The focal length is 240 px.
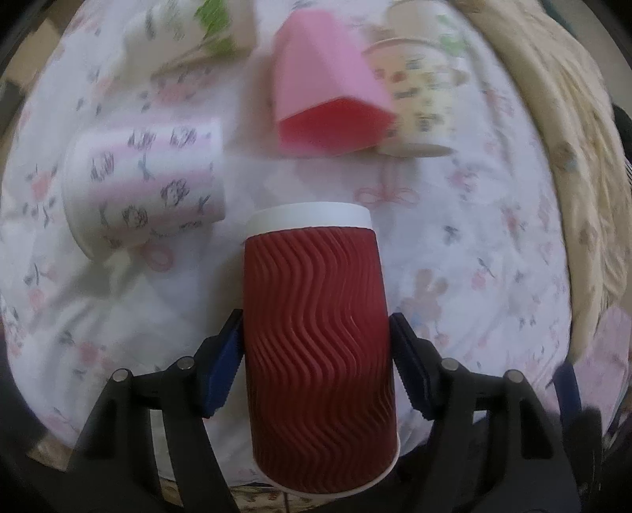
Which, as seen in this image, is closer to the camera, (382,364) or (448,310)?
(382,364)

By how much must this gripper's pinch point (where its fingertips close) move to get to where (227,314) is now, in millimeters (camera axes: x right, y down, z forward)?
(-54, 2, 6)

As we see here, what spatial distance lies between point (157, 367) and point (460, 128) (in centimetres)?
32.3

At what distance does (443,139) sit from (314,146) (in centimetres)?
7.8

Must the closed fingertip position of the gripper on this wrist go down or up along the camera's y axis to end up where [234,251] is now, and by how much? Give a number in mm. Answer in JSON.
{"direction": "up", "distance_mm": 36}

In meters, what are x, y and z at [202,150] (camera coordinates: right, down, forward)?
(-0.045, -0.040, 0.082)

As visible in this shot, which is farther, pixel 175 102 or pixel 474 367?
pixel 474 367

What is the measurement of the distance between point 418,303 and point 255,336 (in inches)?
5.23

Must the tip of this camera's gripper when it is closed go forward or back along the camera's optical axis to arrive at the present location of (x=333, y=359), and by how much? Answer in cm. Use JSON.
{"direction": "back", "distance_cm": 5.2}

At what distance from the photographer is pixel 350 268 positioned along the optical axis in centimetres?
8.9

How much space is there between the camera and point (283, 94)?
0.100 metres

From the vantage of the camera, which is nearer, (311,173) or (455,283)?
(311,173)

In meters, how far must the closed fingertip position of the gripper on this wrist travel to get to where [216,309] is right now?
0.061

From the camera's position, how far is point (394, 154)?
154mm

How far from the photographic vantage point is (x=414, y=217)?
17.1 cm

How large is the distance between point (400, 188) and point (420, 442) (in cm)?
24.8

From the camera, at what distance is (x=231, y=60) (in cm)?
12.5

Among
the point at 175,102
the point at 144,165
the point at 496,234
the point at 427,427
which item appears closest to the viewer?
the point at 144,165

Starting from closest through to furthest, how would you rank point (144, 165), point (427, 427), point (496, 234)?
point (144, 165)
point (427, 427)
point (496, 234)

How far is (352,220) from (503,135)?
0.264 meters

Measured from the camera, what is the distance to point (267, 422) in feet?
0.255

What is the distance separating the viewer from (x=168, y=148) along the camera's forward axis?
0.075 metres

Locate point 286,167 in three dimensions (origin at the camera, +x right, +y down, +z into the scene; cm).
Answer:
(-2.0, -5.4, 14.6)

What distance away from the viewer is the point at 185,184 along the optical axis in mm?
82

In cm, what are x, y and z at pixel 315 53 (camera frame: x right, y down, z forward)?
(-0.1, -10.0, 9.1)

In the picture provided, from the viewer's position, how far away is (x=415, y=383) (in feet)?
0.238

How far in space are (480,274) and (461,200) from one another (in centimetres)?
7.5
